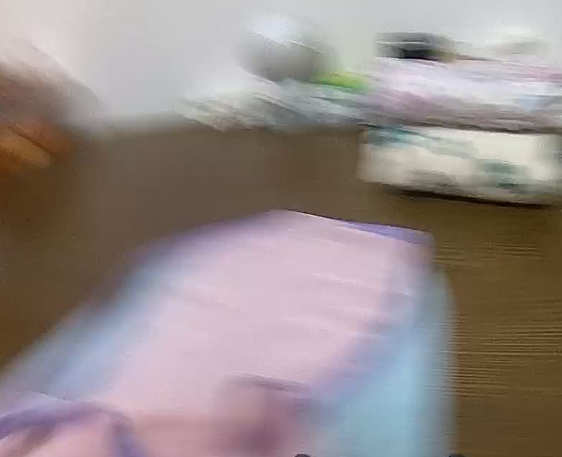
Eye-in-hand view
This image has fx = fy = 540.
For this photo, is the spot at column 88, row 43 or the spot at column 487, row 229 closer to the camera? Reply in plain English. -> The spot at column 487, row 229, I think.
Can you see whether the spot at column 66, row 228 or the spot at column 403, row 377 is farther from the camera? Reply in plain English. -> The spot at column 66, row 228.
How far into the scene is the spot at column 450, row 365, counting from the camera? Use m. No need to be exact. Reply in plain English. -> It's about 0.27 m away.
Is the spot at column 193, row 74 more than 1 m from where the picture was taken? -> No
how far away is the spot at column 92, row 347 from the camera in this shot
Use m. No need to be exact. Reply in plain English. -> Its depth is about 0.36 m.
